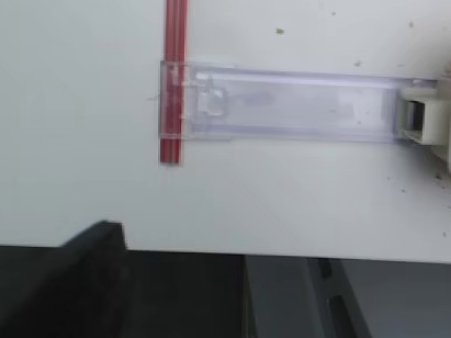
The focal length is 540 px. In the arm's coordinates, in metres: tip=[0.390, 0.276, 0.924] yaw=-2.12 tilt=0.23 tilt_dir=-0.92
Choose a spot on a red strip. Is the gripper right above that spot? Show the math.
Red strip: at (172, 98)
Going straight down, the gripper lands at: (275, 138)
Offset right in the picture ~ -0.052 m
Offset up in the picture ~ 0.021 m
Picture right, in the arm's axes = (cos(yaw), sin(yaw)) = (cos(-2.12), sin(-2.12)) = (-0.522, -0.853)
Picture up, in the arm's axes = (-sin(yaw), cos(yaw)) = (0.853, -0.522)
Move = offset right * picture right + offset up * picture up = -0.052 * (-0.522, -0.853) + 0.021 * (0.853, -0.522) = (0.045, 0.033) m
New position = tip + move = (0.390, 0.276) + (0.045, 0.033) = (0.435, 0.309) m
Distance to move = sqrt(0.045**2 + 0.033**2) = 0.056 m
Lined up (within 0.02 m)? 0.056 >= 0.02, so no
